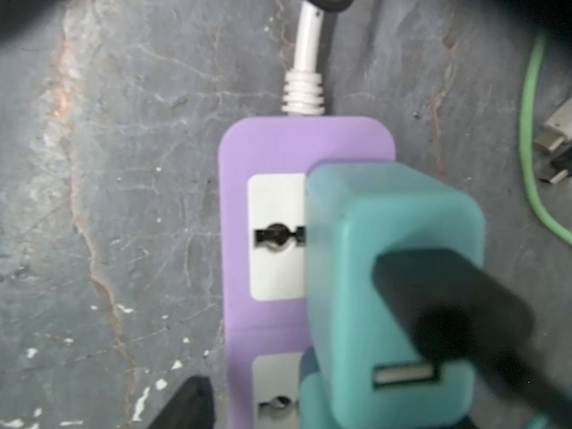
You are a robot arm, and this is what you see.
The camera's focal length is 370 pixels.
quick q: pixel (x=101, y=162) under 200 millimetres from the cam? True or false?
True
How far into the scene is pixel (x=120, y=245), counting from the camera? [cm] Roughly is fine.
It's roughly 13 centimetres from the lens.
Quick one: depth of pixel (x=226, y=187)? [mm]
Looks like 100 millimetres.
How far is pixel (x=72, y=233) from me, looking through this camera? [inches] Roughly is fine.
5 inches.
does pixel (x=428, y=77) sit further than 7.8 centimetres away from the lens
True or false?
True
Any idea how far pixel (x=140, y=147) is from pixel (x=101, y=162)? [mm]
Straight line: 13 millimetres.
